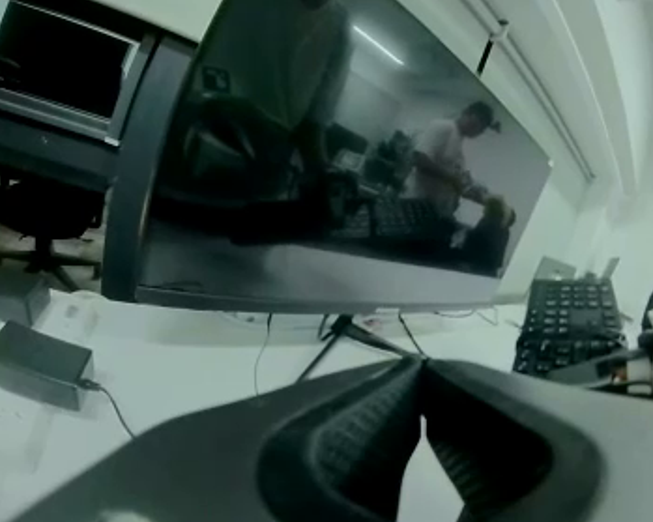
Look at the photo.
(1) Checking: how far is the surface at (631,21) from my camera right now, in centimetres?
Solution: 51.9 cm
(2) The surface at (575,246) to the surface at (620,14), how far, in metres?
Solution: 1.679 m
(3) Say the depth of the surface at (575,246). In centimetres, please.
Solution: 162.7 cm
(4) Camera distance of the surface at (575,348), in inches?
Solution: 9.0 in
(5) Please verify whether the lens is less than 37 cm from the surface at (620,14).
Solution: no
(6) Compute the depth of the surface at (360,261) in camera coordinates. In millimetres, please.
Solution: 359 mm
